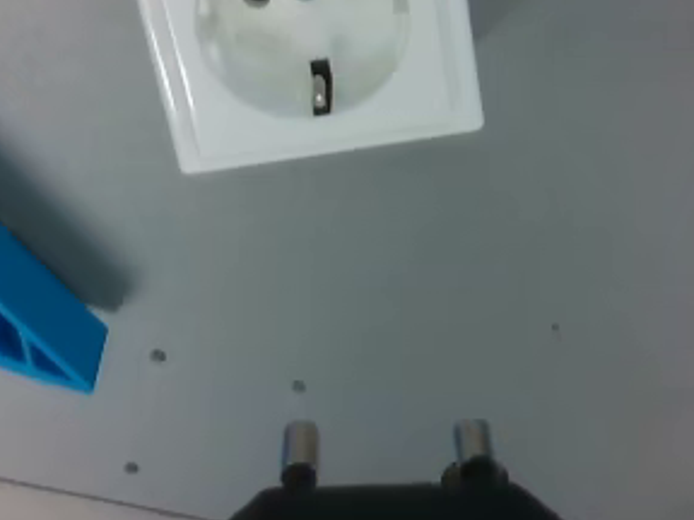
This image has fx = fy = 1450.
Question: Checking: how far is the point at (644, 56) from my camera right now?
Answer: Depth: 321 mm.

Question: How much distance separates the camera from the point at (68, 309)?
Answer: 337 mm or so.

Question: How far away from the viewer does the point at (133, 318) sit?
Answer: Depth: 353 mm.

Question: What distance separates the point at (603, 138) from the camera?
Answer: Maybe 331 mm.

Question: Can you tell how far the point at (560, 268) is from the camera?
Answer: 348 mm, roughly.

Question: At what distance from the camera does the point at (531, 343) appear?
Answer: Approximately 359 mm.

